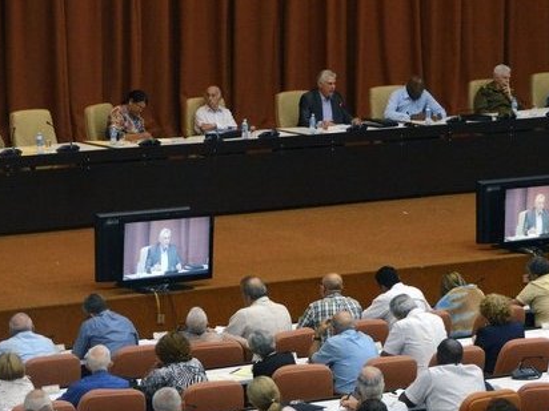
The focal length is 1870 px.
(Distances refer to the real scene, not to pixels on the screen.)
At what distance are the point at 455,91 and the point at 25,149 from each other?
6432 millimetres

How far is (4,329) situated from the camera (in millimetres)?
12208

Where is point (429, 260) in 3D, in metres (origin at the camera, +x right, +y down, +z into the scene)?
(1.15, 0.40, 13.88)

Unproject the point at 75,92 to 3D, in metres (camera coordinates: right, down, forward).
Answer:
(-1.89, -1.07, 17.73)

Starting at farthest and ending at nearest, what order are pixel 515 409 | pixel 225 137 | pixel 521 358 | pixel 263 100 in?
pixel 263 100
pixel 225 137
pixel 521 358
pixel 515 409

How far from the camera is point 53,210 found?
14633mm

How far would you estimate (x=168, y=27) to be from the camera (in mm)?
18143

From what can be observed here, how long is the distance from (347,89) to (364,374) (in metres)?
10.9

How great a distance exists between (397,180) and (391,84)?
135 inches

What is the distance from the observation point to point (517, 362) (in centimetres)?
1042

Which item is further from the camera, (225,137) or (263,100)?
(263,100)

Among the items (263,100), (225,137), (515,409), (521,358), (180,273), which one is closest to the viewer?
(515,409)

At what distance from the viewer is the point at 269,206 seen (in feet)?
51.4

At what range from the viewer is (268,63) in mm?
18740

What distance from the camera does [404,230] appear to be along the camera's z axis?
592 inches

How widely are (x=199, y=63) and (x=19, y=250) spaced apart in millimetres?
4835

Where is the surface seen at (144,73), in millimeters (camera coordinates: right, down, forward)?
(-1260, -1280, 18169)

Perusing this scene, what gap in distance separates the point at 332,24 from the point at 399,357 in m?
9.15

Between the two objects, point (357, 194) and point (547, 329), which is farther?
point (357, 194)

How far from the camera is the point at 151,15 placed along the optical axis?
713 inches

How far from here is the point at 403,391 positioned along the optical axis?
9.66 m

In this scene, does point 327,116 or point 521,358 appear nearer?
point 521,358

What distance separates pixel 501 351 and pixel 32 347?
2.64 meters
